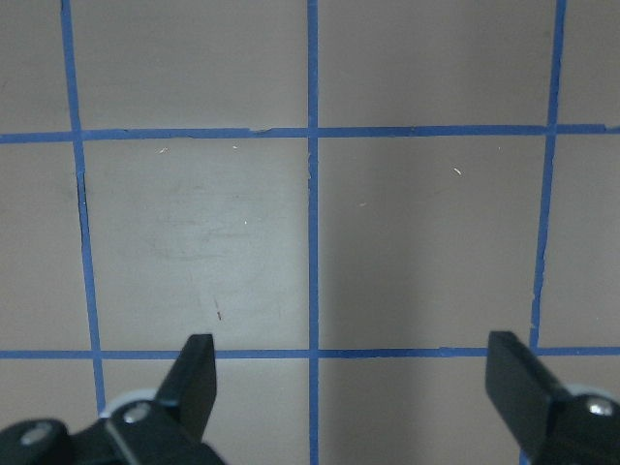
**Question:** Guess how far the spot at (295, 326) is from the lens.
**Answer:** 0.493 m

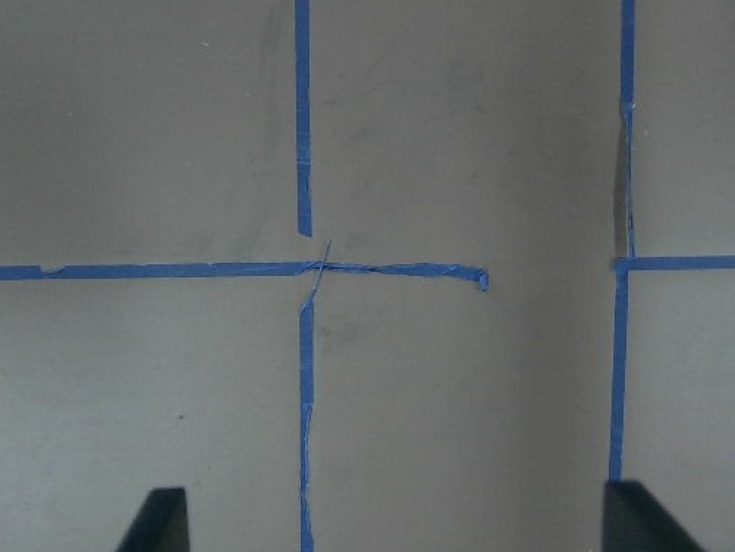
**Question:** Guess how far the spot at (528, 118) is from the lens.
**Answer:** 0.505 m

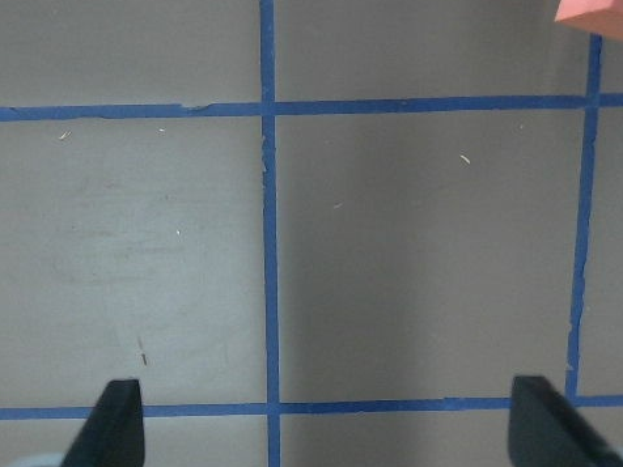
**Question:** Guess how far the spot at (196, 117) is from the lens.
**Answer:** 0.452 m

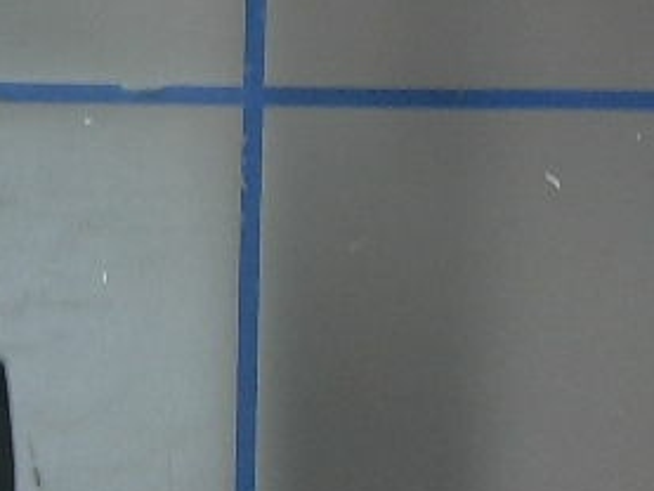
**Question:** Guess how far the spot at (572, 126) is from the lens.
**Answer:** 0.543 m

